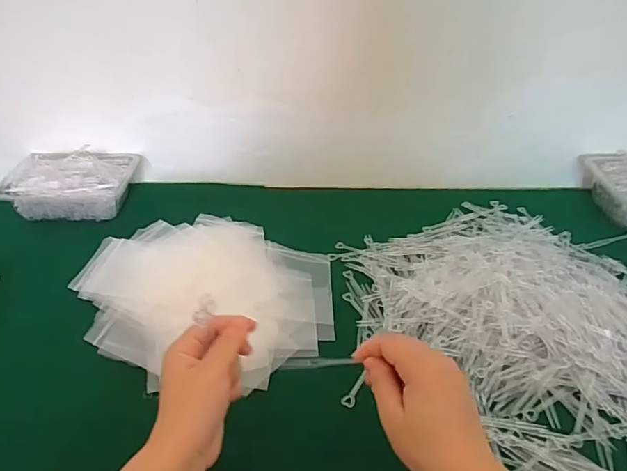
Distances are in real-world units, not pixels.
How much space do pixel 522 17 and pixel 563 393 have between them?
18.86 inches

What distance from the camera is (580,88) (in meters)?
0.727

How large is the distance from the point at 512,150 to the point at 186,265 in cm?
50.1

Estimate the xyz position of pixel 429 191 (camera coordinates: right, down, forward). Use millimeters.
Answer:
(174, -66, 765)

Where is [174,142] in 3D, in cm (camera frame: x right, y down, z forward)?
(-21.0, -14.0, 73.2)

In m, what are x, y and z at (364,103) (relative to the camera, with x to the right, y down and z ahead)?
(0.072, -0.190, 0.720)

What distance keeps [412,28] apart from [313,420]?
0.507m

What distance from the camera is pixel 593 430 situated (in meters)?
0.450

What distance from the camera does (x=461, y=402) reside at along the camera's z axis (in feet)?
1.136

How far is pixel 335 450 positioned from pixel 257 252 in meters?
0.236

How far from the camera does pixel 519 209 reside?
724 mm

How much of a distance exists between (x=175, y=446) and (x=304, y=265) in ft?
1.011

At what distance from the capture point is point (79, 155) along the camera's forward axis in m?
0.700

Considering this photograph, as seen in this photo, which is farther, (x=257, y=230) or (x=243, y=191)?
(x=243, y=191)

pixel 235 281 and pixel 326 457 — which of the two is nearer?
pixel 326 457

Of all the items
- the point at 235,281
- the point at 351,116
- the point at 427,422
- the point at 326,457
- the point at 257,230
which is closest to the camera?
the point at 427,422

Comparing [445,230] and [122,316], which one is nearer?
[122,316]

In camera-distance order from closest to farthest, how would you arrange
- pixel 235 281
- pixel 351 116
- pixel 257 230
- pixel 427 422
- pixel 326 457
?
1. pixel 427 422
2. pixel 326 457
3. pixel 235 281
4. pixel 257 230
5. pixel 351 116

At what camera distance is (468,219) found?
2.312 ft

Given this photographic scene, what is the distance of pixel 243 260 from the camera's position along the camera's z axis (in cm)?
57.9

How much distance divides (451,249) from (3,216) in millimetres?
610

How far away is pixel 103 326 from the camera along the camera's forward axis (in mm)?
505

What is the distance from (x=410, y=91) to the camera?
0.703 meters
